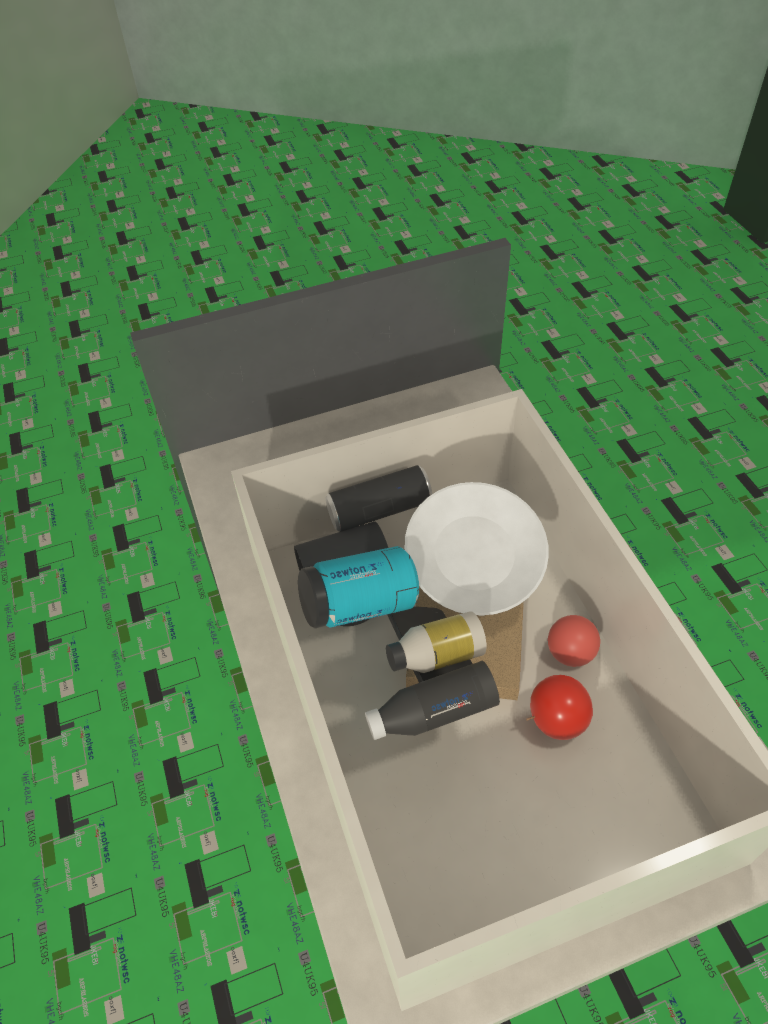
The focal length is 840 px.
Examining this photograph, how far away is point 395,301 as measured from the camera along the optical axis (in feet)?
4.056

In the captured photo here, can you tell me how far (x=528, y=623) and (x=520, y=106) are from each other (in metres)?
2.996

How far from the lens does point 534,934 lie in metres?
0.764

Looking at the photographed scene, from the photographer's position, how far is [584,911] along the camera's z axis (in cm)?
76.5

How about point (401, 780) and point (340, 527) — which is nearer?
point (401, 780)

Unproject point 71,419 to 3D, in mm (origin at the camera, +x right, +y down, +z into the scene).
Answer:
(-974, -288, 2623)

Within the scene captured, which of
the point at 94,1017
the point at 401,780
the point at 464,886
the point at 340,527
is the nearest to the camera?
the point at 464,886

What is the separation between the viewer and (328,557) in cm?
106.0

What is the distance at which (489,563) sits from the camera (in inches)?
39.70

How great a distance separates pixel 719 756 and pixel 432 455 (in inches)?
20.25

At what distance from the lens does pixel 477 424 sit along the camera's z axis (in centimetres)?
113.3

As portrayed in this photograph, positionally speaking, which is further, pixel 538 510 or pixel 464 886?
pixel 538 510

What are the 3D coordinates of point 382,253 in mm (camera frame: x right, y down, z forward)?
(-6, -957, 3113)

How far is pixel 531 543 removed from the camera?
100.9 centimetres

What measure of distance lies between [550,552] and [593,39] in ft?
9.151

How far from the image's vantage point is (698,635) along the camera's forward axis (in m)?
2.073

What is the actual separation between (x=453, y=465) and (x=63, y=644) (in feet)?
4.473
